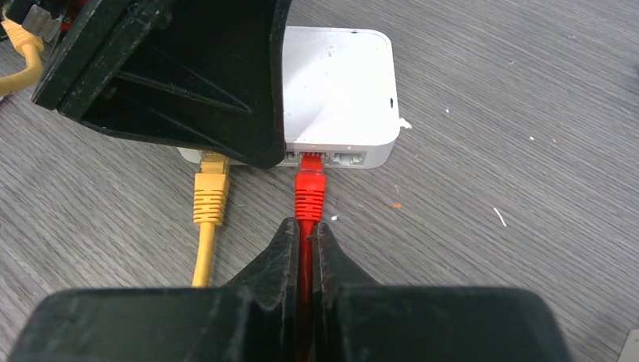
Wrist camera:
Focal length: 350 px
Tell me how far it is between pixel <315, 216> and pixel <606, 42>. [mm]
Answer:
about 213 mm
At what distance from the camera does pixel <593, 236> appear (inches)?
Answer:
about 6.2 in
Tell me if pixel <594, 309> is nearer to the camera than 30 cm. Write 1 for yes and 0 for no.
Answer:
1
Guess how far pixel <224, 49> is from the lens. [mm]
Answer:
about 99 mm
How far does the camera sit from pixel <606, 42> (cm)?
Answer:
about 21.2 cm
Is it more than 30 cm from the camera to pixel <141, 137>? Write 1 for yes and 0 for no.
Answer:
0
